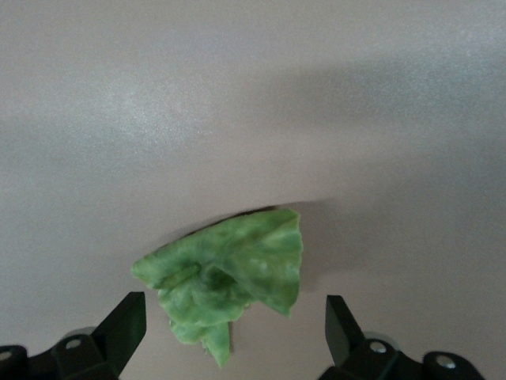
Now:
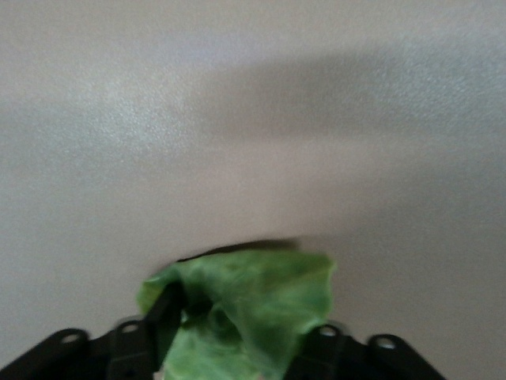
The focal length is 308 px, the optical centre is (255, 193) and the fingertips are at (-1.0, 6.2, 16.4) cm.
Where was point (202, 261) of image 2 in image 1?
[197, 234]
